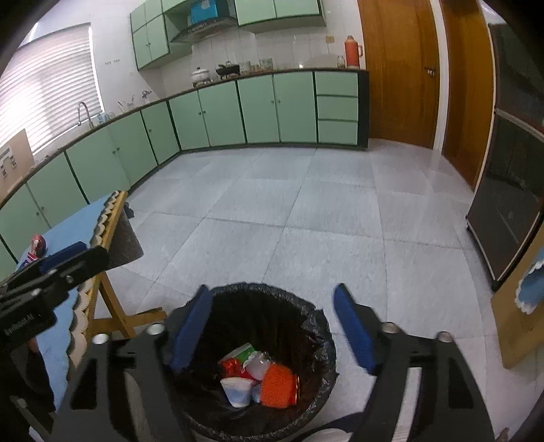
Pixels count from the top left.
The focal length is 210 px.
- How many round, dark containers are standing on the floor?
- There is one round, dark container on the floor.
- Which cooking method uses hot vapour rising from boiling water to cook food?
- Steaming
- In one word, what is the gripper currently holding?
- Nothing
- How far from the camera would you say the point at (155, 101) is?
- About 171.9 cm.
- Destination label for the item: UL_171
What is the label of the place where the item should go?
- The item should go to the place labelled UL_171.
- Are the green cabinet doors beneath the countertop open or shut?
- The green cabinet doors beneath the countertop are shut.
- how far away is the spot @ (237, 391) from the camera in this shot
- About 39.9 cm.
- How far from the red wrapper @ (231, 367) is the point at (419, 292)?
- About 72.2 cm.
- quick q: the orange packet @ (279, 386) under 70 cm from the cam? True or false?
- True.
